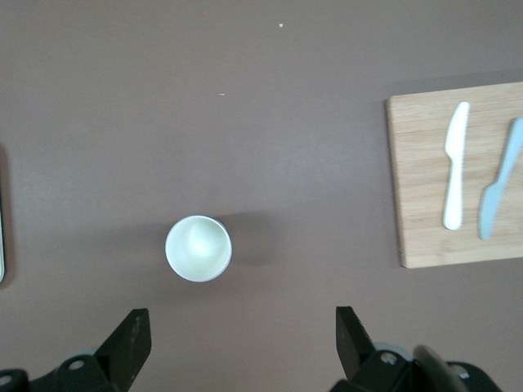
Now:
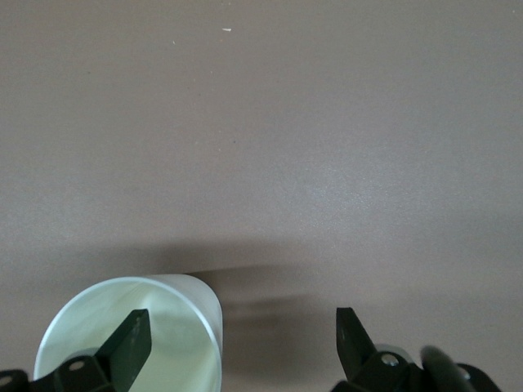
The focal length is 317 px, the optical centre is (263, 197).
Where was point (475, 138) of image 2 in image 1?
[345, 147]
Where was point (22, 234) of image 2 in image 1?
[129, 203]
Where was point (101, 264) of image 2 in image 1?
[169, 215]
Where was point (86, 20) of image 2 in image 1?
[148, 91]
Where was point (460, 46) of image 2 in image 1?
[339, 100]
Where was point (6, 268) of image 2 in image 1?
[123, 219]
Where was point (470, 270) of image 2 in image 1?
[342, 209]
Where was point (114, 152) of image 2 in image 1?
[170, 160]
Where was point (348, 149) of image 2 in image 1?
[284, 155]
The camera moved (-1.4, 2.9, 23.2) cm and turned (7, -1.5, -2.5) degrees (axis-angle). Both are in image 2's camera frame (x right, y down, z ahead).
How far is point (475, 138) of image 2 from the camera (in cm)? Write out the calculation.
In image 1: (345, 147)
Lens distortion: small
Without the rotation = (345, 147) rotated by (-7, 1.5, 2.5) degrees = (354, 190)
Disparity in x = 354 - 475 = -121 px
Pixels from centre = 354 - 263 = 91 px
Depth = (focal length * move right - pixels from centre * move ahead) / disparity = (317 * (-1.4) - 91 * 23.2) / (-121) = (-443.8 - 2111.2) / (-121) = -2555 / (-121) = 21.1 cm
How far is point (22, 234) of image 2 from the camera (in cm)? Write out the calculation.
In image 1: (129, 203)
Lens distortion: small
Without the rotation = (129, 203) rotated by (-7, 1.5, 2.5) degrees = (137, 236)
Disparity in x = 137 - 22 = 115 px
Pixels from centre = 137 - 263 = -126 px
Depth = (focal length * move right - pixels from centre * move ahead) / disparity = (317 * (-1.4) - (-126) * 23.2) / 115 = (-443.8 - (-2923.2)) / 115 = 2479.4 / 115 = 21.6 cm
